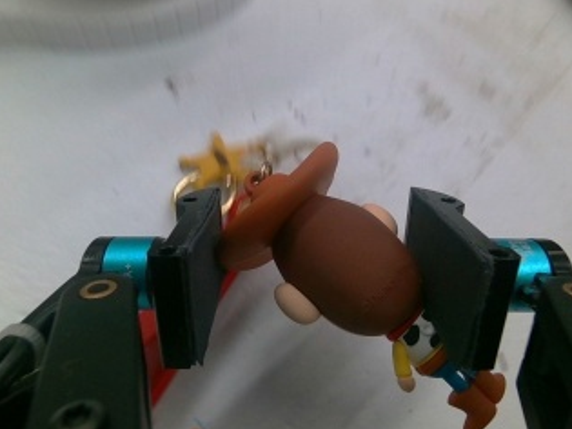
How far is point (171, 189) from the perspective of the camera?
14.7 cm

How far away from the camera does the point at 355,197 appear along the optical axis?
155mm

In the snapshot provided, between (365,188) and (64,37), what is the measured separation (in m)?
0.14

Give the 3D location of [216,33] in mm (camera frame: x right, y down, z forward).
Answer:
(-33, -86, 187)

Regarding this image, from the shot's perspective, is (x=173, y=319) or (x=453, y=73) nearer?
(x=173, y=319)

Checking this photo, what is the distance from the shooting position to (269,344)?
12.7 cm

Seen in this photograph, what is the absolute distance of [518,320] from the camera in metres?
0.13

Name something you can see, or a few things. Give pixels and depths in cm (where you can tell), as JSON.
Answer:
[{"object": "gold ring", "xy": [178, 189]}, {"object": "cowboy figurine keychain", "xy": [349, 269]}, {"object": "stained white sheet", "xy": [456, 113], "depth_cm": 18.1}]

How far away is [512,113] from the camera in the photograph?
18.5cm

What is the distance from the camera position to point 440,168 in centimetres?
16.6

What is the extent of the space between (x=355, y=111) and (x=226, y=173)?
6.5 centimetres

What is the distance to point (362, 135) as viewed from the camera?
169 millimetres

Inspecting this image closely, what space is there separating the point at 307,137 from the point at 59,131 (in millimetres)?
99

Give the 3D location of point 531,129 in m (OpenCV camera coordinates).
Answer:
(0.112, -0.039, 0.181)

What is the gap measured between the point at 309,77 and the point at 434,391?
0.448 feet

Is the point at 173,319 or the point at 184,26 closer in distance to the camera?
the point at 173,319

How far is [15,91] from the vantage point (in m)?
0.16

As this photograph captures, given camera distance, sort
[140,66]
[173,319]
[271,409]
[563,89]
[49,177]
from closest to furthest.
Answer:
[173,319] < [271,409] < [49,177] < [140,66] < [563,89]
